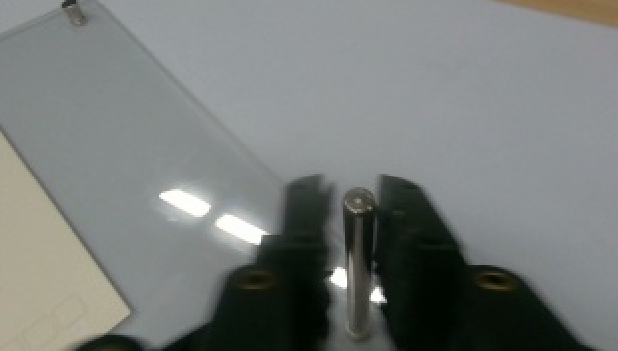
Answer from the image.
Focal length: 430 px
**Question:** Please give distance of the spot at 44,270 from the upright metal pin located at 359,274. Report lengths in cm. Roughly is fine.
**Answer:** Approximately 12 cm

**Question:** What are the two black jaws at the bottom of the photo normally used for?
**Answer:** Gripping and holding objects

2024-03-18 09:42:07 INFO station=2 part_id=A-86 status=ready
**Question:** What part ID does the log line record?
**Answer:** A-86

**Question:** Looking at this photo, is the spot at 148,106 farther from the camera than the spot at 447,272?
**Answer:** Yep

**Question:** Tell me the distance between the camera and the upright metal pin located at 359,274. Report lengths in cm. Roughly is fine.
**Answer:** Approximately 10 cm

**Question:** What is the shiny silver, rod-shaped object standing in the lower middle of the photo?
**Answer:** A metal pin

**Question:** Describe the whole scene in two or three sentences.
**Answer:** A black gripper reaches in from the bottom of the view, with an upright metal pin between its jaws. Below it is a clear plate with bright light reflections, lying over a pale grey surface, with a cream-coloured flat piece at the left. A strip of wood-coloured material shows at the top right corner.

